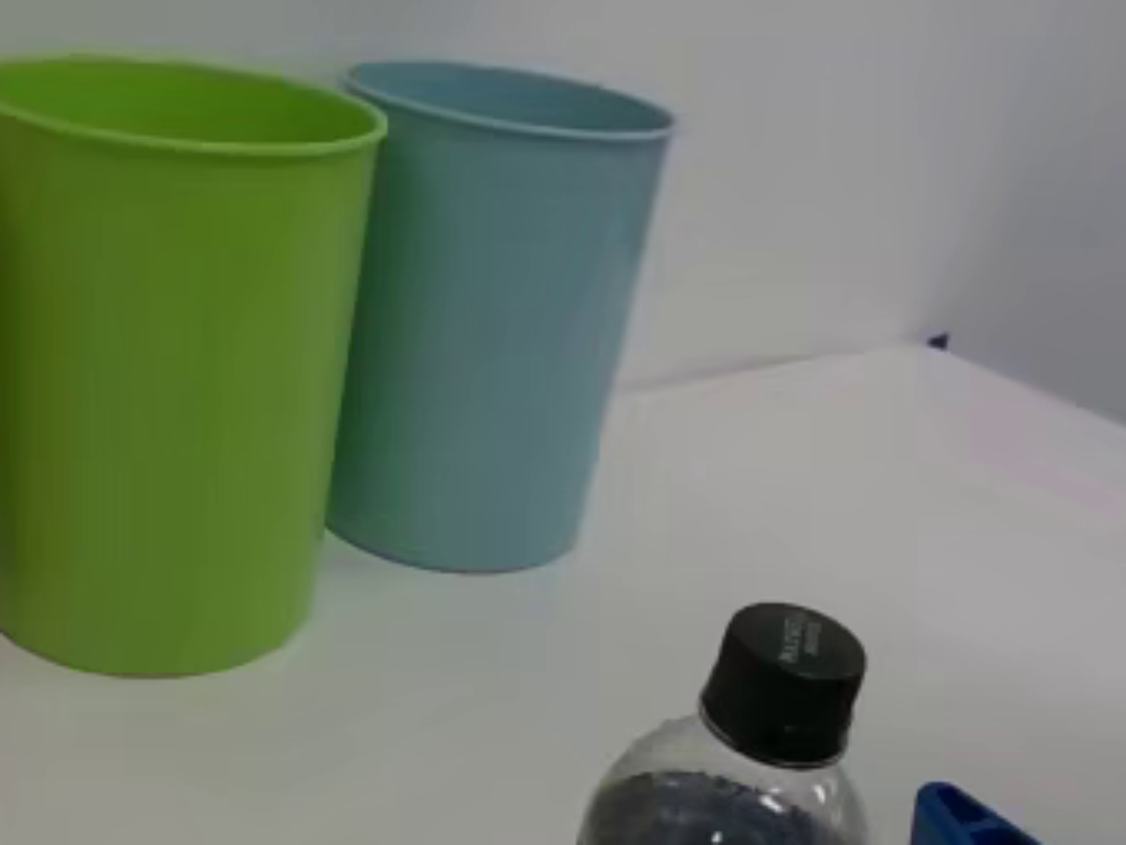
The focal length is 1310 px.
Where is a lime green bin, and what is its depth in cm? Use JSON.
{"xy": [160, 309], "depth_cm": 46.4}
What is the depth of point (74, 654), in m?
0.531
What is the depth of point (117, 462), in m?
0.492
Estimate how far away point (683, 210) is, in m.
0.829
